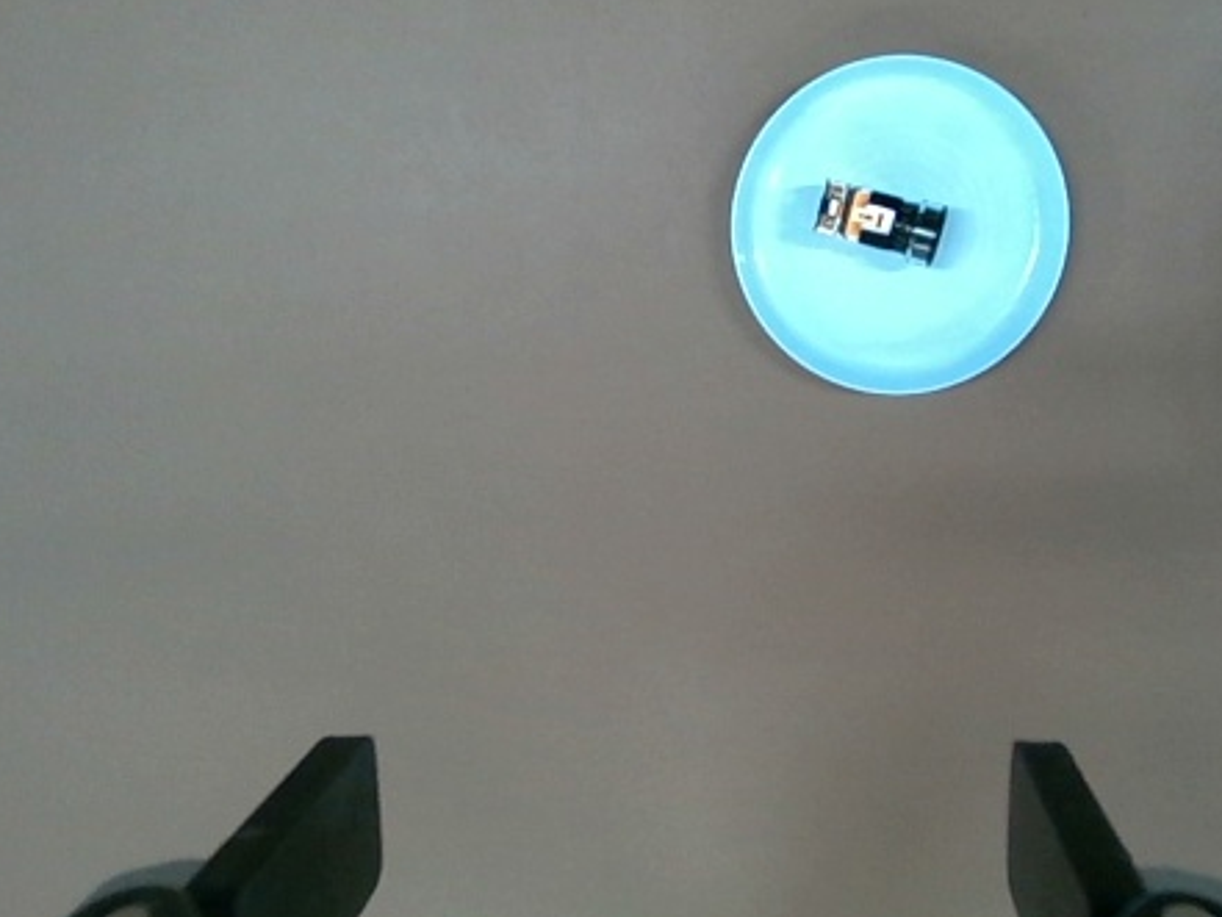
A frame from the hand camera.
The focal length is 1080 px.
Input: Planning a pinch grasp on the light blue plate at pixel (910, 126): how wide is it?
Output: It measures about 186 millimeters.
Input: Say the depth of the light blue plate at pixel (910, 126).
Output: Estimated at 596 millimeters.
